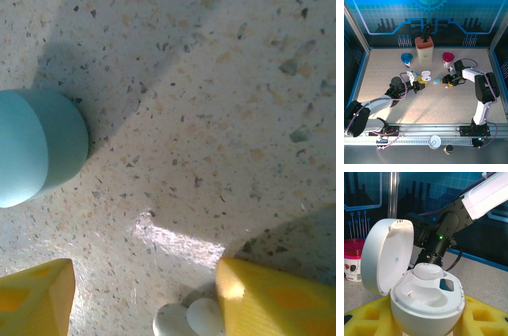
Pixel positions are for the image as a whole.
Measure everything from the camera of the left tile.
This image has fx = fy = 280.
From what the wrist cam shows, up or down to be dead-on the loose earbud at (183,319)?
down
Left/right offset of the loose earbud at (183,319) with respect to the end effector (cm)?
right 1.3 centimetres
